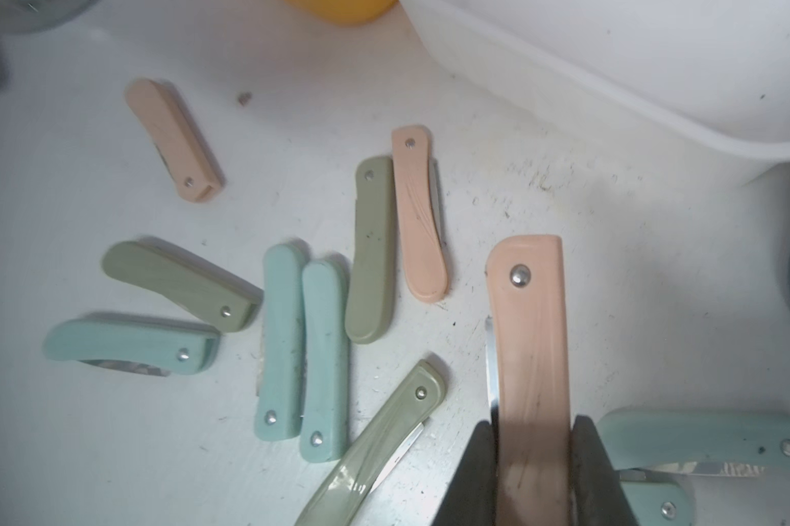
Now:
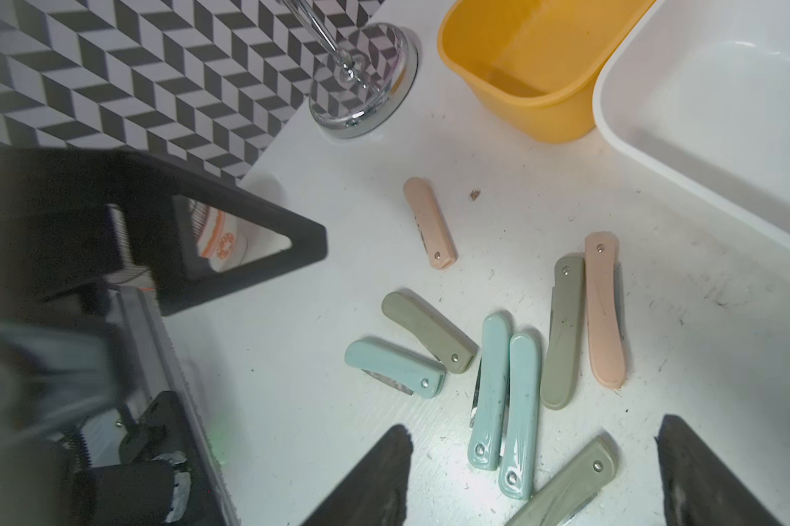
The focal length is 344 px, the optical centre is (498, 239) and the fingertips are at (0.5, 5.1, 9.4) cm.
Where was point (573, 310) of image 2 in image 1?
[381, 221]
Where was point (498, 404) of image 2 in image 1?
[291, 355]
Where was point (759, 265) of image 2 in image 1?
[580, 139]
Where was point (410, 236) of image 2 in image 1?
[147, 163]
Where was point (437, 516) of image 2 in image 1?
[222, 519]
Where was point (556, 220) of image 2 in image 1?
[357, 120]
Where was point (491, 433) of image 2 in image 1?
[285, 393]
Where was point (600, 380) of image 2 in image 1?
[419, 296]
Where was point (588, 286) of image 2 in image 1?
[397, 190]
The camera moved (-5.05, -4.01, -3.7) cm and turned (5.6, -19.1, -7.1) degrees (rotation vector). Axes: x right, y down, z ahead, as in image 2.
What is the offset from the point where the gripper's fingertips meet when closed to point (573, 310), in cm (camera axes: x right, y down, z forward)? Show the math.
Match in image 1: (381, 221)
Lens distortion: small
Corrected for the turn = (381, 221) rotated by (-5.6, 19.1, 7.1) degrees = (501, 248)
Disparity in x = 501 - 573 = -72 px
Pixels from centre = 501 - 498 = 3 px
Depth = (focal length * move right - pixels from centre * move ahead) / disparity = (344 * (-5.05) - 3 * (-3.7)) / (-72) = (-1737.2 - (-11.1)) / (-72) = -1726.1 / (-72) = 24.0 cm
Right of the camera ≈ 5.3 cm
Down from the camera ≈ 4.6 cm
From the fingertips = (right, down, depth) - fingertips = (5.3, 4.6, 24.0) - (0.5, 5.1, 9.4) = (4.8, -0.5, 14.6) cm
If I closed now, would that point be between the fingertips? no
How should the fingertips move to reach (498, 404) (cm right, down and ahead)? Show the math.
Match in image 1: (291, 355)
Lens distortion: small
Corrected for the turn = (291, 355) rotated by (-5.6, 19.1, 7.1) degrees = (408, 358)
Disparity in x = 408 - 498 = -90 px
Pixels from centre = 408 - 498 = -90 px
Depth = (focal length * move right - pixels from centre * move ahead) / disparity = (344 * (-5.05) - (-90) * (-3.7)) / (-90) = (-1737.2 - 333) / (-90) = -2070.2 / (-90) = 23.0 cm
Right of the camera ≈ 0.0 cm
Down from the camera ≈ 10.3 cm
From the fingertips = (right, down, depth) - fingertips = (0.0, 10.3, 23.0) - (0.5, 5.1, 9.4) = (-0.5, 5.2, 13.6) cm
If I closed now, would that point be between the fingertips? no
